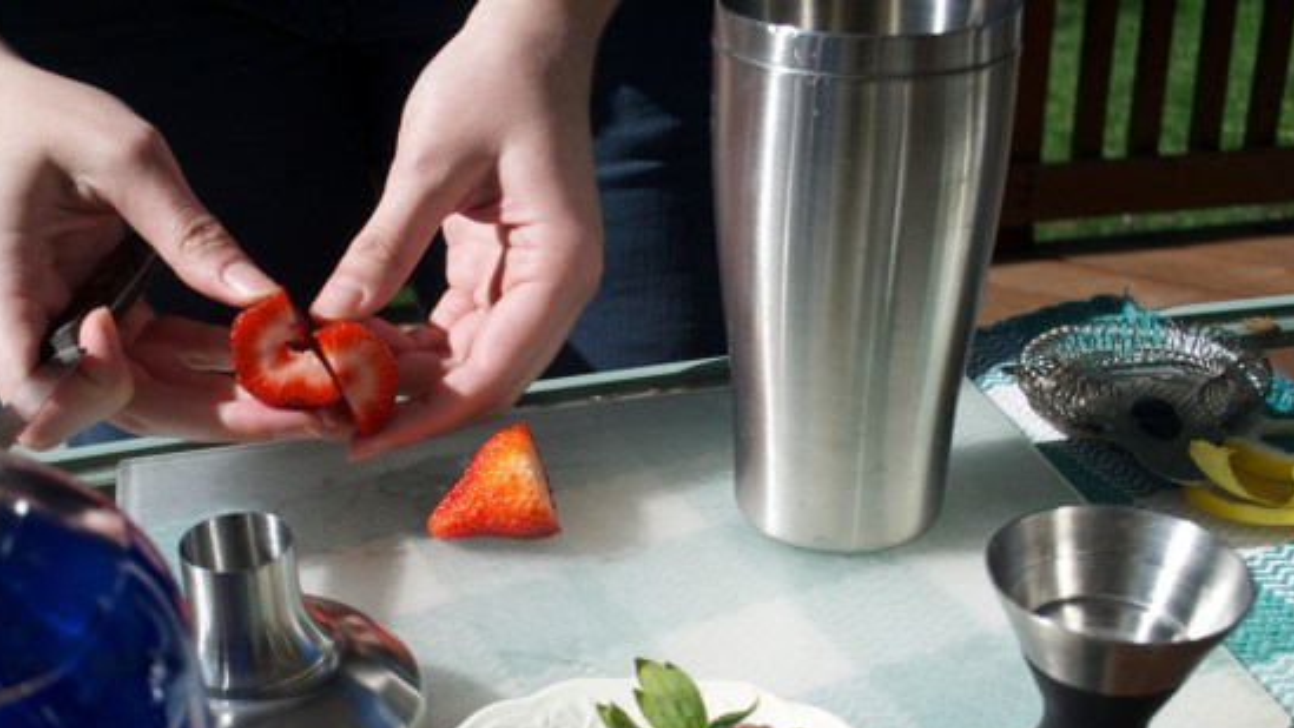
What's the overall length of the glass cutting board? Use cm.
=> 36.0
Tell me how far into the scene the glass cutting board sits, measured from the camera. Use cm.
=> 75.0
